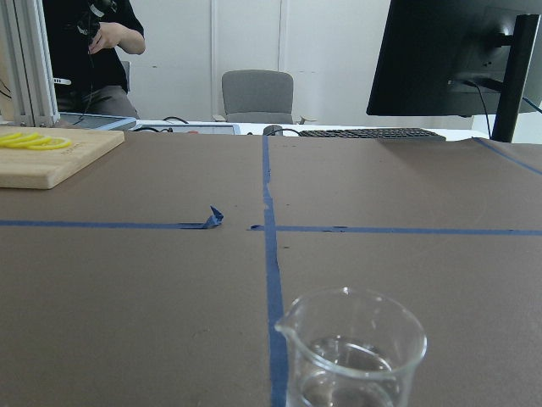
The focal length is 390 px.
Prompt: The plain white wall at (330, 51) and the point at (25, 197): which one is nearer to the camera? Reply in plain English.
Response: In the depth comparison of the plain white wall at (330, 51) and the point at (25, 197), the closer one is the point at (25, 197).

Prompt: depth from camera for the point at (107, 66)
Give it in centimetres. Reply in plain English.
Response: The z-distance from the camera to the point at (107, 66) is 166.1 centimetres.

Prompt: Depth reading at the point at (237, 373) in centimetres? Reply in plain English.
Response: The estimated depth of the point at (237, 373) from the camera is 20.0 centimetres.

